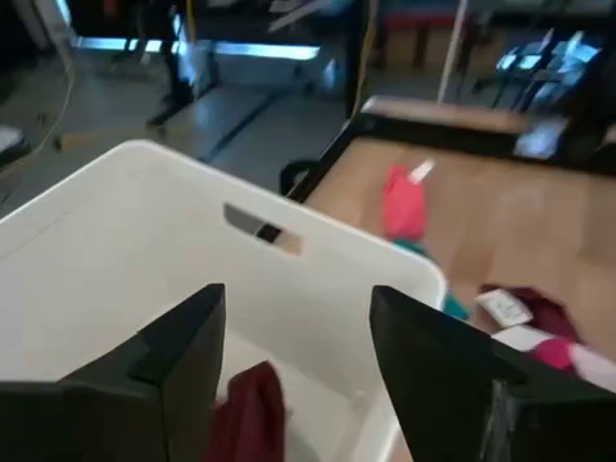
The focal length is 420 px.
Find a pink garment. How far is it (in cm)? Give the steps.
Pixel: (403, 198)
Edge pixels: (383, 203), (424, 203)
Span in pixels = 424 - 383 = 41 px
Physical span: about 5.9 cm
Distance from the camera = focal length * physical span / span in pixels = 420 * 5.9 / 41 = 60.4 cm
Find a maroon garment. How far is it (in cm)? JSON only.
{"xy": [551, 321], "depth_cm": 44.5}
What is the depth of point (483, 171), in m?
0.693
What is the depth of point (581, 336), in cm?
44.8
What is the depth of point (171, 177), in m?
0.391
